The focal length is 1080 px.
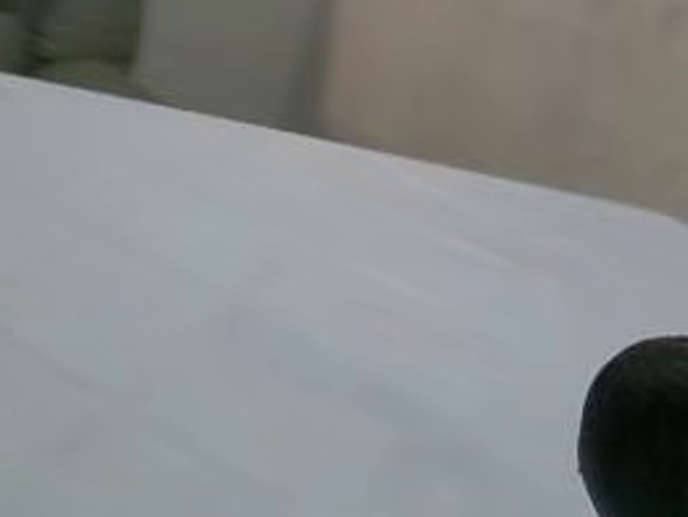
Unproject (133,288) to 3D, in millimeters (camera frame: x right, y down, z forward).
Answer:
(-79, 11, 398)

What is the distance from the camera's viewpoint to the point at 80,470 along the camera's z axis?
27.3 cm

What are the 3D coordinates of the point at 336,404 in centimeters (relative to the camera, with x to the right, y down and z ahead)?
(-0.3, 5.0, 36.7)

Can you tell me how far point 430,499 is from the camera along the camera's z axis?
12.87 inches

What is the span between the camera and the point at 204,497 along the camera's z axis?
0.930 ft

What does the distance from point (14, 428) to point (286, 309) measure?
0.169 m

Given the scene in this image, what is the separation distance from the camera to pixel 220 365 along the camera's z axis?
0.364 m

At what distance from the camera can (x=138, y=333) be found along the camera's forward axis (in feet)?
1.190

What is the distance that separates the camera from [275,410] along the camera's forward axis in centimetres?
34.7

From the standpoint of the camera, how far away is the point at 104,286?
0.389m

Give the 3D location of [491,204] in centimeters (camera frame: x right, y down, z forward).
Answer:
(9.8, -3.6, 73.8)

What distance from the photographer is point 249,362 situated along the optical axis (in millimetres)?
372

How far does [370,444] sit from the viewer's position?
0.346m
